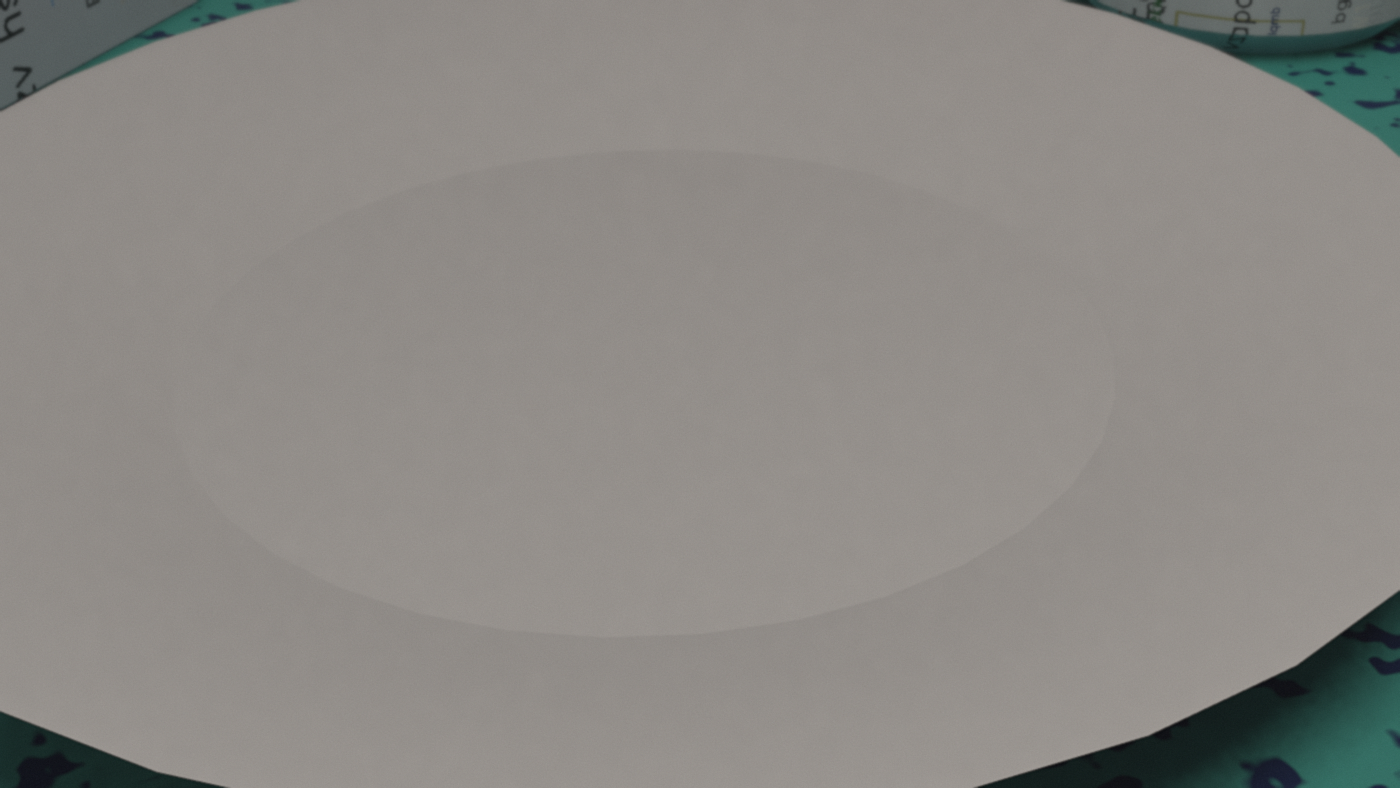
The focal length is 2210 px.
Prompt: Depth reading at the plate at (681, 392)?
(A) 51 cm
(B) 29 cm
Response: B

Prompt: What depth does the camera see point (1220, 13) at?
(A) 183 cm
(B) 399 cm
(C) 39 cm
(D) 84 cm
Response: C

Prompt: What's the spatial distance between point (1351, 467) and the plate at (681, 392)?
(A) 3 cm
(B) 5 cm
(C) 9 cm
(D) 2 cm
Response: C

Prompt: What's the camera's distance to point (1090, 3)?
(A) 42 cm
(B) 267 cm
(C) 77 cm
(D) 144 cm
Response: A

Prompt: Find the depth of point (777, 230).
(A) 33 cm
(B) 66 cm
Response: A

